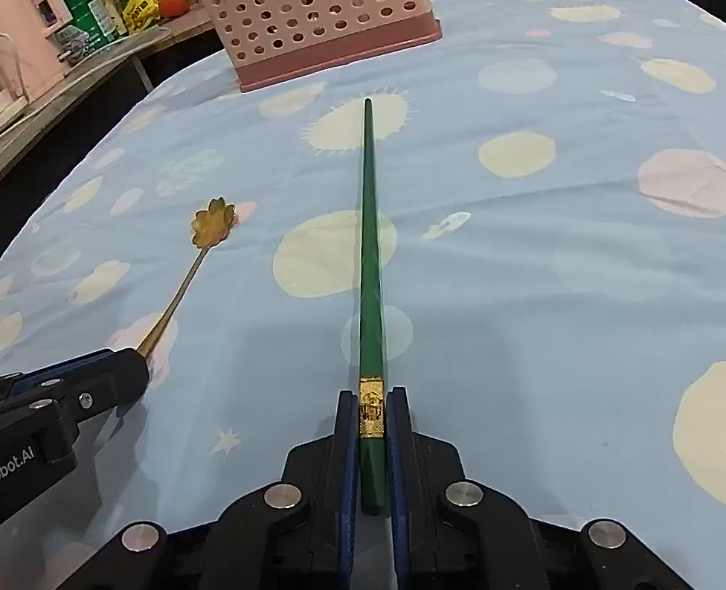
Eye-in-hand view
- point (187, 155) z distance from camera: 31.2cm.
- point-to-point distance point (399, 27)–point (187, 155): 19.3cm.
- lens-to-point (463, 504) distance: 7.2cm.
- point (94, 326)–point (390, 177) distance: 16.7cm.
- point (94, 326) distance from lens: 20.8cm.
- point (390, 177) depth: 20.9cm.
